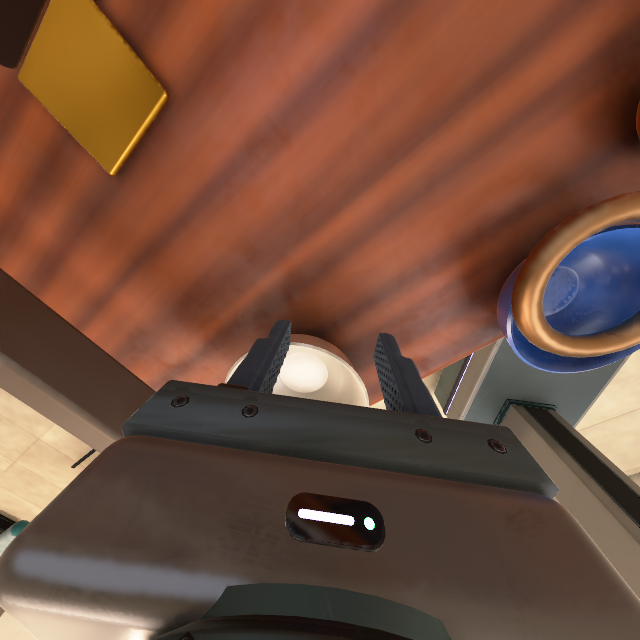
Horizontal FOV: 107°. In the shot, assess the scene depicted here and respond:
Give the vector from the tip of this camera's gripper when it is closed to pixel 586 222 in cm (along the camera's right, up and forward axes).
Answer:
(13.9, 6.8, -3.3)

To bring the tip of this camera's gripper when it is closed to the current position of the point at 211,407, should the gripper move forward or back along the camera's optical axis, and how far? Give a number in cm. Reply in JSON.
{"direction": "back", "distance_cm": 9.5}

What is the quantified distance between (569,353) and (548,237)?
0.083 m

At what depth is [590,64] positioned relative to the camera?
14.8 cm

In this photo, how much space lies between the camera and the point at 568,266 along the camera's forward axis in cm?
18.9

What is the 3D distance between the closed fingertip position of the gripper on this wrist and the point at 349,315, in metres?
0.070

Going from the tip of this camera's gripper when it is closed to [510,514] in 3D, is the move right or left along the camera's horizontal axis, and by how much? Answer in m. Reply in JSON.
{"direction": "right", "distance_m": 0.031}

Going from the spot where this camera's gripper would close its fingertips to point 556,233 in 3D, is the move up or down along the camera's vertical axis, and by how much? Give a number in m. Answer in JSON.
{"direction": "up", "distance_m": 0.064}

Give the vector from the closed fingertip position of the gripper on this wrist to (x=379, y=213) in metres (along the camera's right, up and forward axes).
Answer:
(0.039, 0.100, 0.027)

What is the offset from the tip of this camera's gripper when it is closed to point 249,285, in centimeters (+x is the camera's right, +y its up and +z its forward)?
(-7.7, 4.6, 6.0)

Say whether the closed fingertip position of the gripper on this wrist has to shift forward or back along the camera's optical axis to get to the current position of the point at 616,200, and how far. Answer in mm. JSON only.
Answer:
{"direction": "back", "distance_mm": 36}

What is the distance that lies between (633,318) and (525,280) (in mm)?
85

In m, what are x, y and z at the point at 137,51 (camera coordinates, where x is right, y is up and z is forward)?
(-0.126, 0.185, 0.161)

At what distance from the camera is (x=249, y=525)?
43mm

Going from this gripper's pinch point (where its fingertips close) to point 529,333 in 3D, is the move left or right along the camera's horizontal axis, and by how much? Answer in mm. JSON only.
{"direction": "right", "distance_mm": 134}

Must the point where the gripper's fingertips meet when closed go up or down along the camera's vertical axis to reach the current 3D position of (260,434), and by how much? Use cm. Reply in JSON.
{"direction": "down", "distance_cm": 1.7}

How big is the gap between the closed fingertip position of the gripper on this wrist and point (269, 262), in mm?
99

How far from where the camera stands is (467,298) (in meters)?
0.213

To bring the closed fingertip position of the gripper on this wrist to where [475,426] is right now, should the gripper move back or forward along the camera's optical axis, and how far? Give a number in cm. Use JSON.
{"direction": "back", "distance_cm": 9.1}
